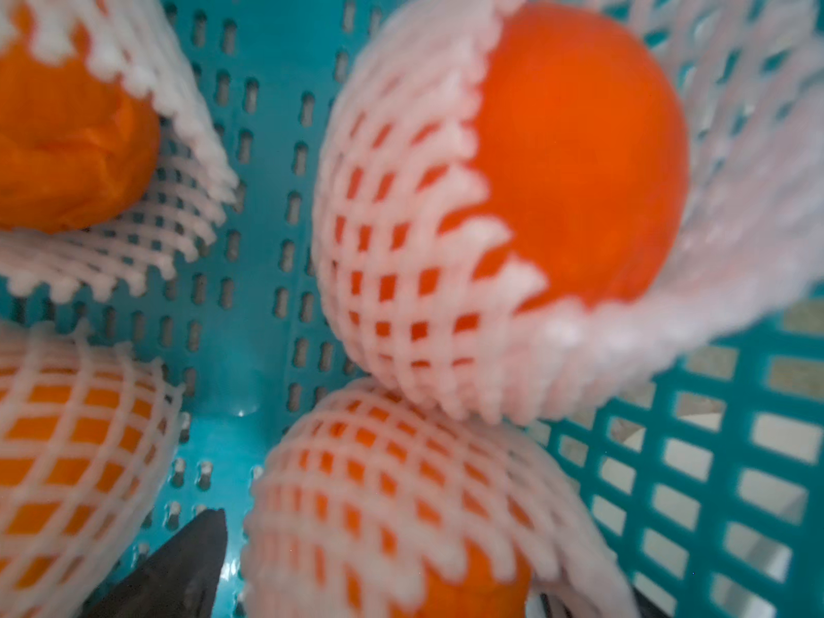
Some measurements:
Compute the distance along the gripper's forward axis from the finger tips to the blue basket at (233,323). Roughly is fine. 4 centimetres.
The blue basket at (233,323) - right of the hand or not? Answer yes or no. No.
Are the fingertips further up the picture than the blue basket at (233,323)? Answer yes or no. No.
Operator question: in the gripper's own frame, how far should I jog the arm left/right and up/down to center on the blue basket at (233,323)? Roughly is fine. Left by 5 centimetres, up by 4 centimetres.
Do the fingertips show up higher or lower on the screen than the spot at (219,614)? Higher.
